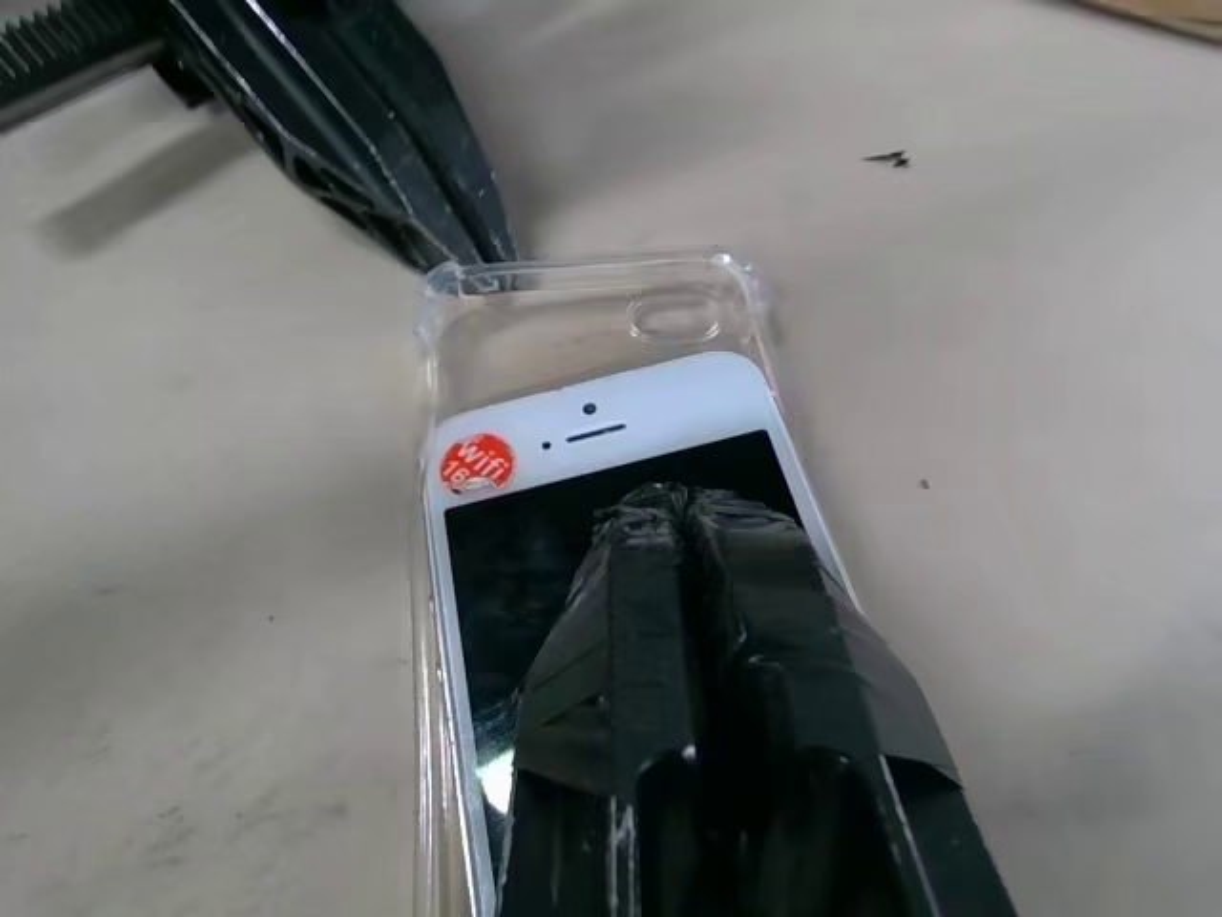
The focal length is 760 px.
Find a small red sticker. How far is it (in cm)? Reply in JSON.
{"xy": [482, 459], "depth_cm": 11.4}
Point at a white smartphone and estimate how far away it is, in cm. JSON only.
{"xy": [524, 469], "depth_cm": 11.4}
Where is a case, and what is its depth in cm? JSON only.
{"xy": [506, 333], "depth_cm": 12.9}
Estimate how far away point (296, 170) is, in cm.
12.2
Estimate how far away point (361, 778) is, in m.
0.100
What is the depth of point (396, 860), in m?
0.095
